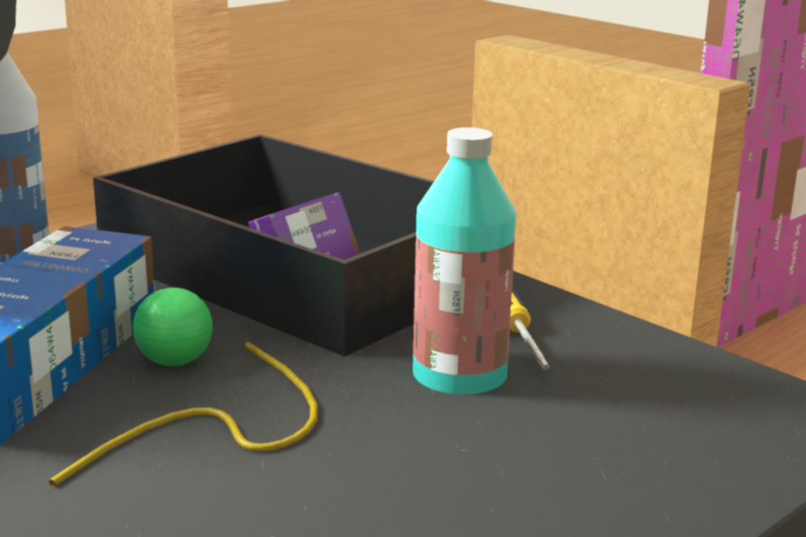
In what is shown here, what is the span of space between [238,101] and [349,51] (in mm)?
1039

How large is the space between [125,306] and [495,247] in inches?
11.52

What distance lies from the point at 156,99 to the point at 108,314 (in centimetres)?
239.5

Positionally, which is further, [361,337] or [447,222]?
[361,337]

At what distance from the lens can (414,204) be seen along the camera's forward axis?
106.6cm

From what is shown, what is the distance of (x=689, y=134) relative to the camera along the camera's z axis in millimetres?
2020

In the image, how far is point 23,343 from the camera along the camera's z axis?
77.0 centimetres

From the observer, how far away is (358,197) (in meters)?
1.110

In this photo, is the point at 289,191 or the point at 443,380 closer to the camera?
the point at 443,380

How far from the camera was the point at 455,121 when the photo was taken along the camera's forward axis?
4.225 meters

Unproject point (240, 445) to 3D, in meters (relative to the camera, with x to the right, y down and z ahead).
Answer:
(-0.104, 0.113, 0.762)

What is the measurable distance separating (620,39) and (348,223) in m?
4.940

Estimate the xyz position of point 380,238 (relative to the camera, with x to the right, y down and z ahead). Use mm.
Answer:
(-21, -28, 1105)

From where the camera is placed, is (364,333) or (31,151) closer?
(364,333)

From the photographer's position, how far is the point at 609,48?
551.6cm

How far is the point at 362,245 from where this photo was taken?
3.609ft

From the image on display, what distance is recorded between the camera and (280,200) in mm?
1181
